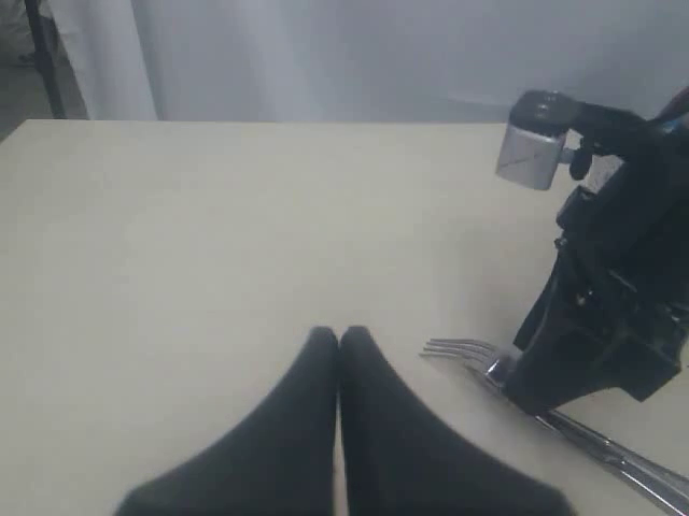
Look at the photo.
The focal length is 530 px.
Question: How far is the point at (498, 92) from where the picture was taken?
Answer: ~79.9 cm

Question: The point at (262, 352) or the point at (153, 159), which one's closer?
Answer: the point at (262, 352)

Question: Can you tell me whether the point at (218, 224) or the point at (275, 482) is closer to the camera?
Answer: the point at (275, 482)

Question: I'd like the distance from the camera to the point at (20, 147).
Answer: ~62.9 cm

